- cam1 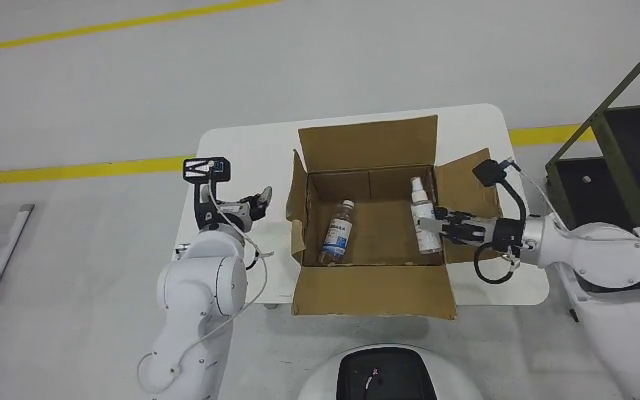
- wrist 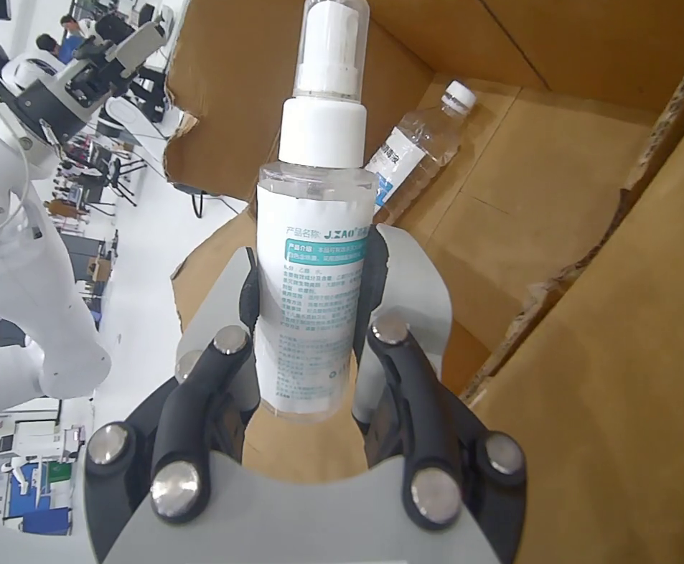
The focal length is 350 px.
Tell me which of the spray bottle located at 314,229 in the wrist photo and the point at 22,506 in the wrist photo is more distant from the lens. the point at 22,506 in the wrist photo
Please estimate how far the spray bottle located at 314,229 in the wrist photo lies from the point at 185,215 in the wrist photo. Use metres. 3.091 m
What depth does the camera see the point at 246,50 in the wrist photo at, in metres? 0.284 m
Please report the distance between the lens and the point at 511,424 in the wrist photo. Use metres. 0.143 m
